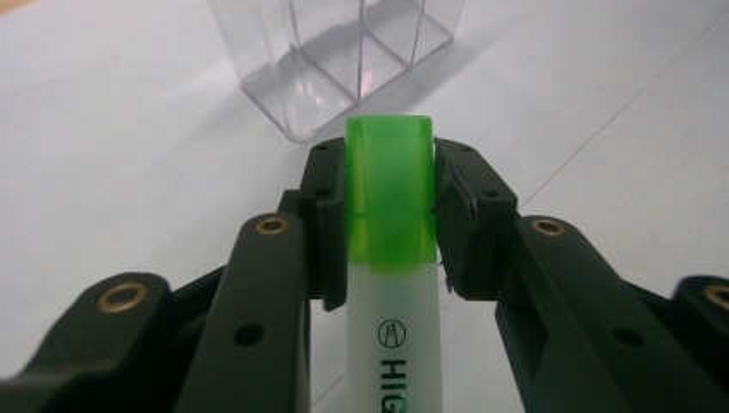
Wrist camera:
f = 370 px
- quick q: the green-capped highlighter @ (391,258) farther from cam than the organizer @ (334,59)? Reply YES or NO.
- NO
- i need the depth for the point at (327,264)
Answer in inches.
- Approx. 3.3in
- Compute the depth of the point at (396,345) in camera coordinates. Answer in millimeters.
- Approx. 93mm
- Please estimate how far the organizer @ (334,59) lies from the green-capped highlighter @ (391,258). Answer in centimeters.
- Approx. 11.3cm
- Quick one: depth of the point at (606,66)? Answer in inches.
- Approx. 9.1in
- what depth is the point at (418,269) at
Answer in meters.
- Approx. 0.096m
